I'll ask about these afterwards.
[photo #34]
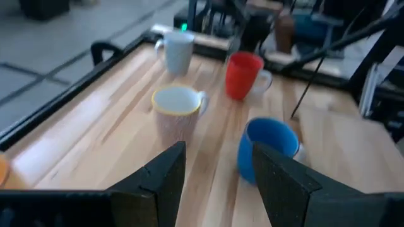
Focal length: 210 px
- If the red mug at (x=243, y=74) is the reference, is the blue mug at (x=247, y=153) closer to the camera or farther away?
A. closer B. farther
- A
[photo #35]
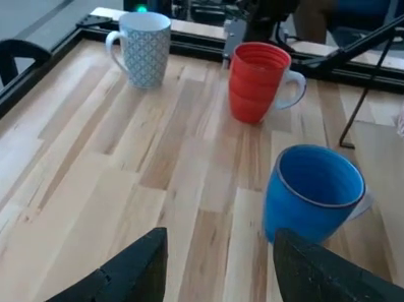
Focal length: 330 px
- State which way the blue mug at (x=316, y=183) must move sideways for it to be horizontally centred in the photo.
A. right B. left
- B
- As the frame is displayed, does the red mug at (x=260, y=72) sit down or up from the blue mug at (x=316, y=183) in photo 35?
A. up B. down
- A
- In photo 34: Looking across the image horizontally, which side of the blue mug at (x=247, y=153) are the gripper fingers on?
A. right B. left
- B
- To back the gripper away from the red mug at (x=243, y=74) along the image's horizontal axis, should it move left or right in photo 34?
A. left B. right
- A
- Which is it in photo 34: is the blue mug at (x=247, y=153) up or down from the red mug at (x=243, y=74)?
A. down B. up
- A
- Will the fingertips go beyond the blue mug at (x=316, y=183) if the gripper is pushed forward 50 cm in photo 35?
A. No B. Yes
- B
